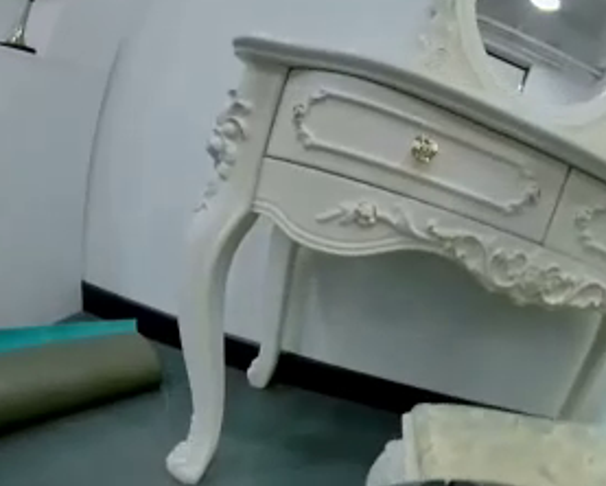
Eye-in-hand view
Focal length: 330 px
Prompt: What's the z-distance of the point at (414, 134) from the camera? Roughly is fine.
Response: roughly 390 millimeters

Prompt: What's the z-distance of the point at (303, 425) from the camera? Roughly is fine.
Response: roughly 796 millimeters

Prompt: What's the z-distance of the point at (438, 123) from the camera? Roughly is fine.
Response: roughly 383 millimeters

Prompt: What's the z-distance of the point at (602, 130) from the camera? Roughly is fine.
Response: roughly 595 millimeters

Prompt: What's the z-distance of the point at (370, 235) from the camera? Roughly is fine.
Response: roughly 418 millimeters

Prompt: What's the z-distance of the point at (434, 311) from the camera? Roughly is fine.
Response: roughly 815 millimeters

